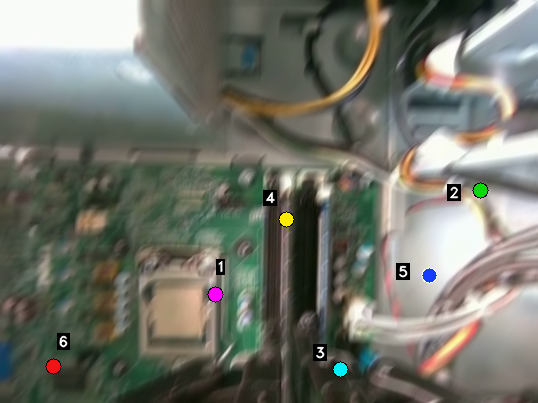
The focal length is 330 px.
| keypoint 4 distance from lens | 7.6 inches |
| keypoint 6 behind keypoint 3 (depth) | 4.2 inches |
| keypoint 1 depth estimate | 7.8 inches |
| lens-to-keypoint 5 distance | 8.7 inches |
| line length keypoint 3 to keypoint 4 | 4.2 inches |
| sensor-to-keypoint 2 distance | 7.0 inches |
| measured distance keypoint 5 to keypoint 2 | 2.8 inches |
